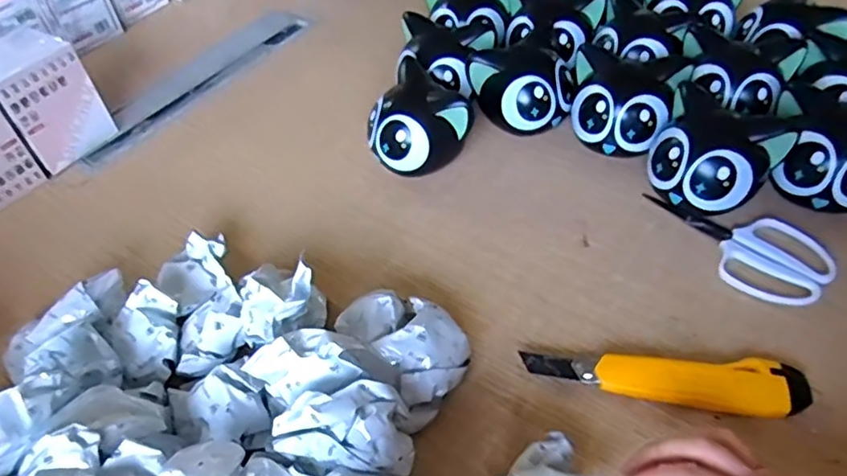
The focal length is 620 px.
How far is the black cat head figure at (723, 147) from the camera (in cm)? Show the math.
Edges: (659, 134), (766, 177)
Real size: about 9.8 cm
Apparent size = sqrt((766 - 659)^2 + (177 - 134)^2) = 115 px
Depth = focal length * real size / apparent size = 620 * 9.8 / 115 = 52.8 cm
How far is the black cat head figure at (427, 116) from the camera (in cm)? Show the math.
Edges: (444, 87), (388, 170)
Real size: about 9.6 cm
Apparent size = sqrt((444 - 388)^2 + (170 - 87)^2) = 100 px
Depth = focal length * real size / apparent size = 620 * 9.6 / 100 = 59.5 cm
